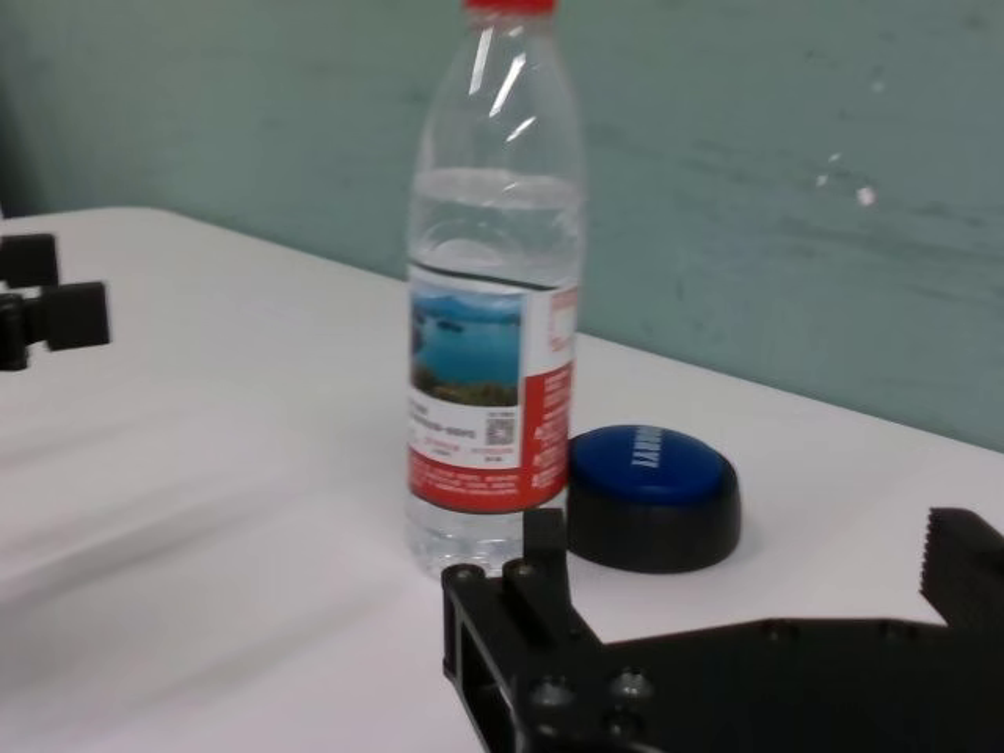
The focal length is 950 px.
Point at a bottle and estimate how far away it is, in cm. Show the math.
Position in the image: (496, 226)
Edge pixels: (409, 286), (576, 287)
Apparent size = sqrt((576 - 409)**2 + (287 - 286)**2) = 167 px
Actual size ~ 5.8 cm
Depth = focal length * actual size / apparent size = 950 * 5.8 / 167 = 33.0 cm
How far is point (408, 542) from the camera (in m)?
0.374
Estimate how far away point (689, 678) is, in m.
0.112
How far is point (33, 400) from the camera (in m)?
0.509
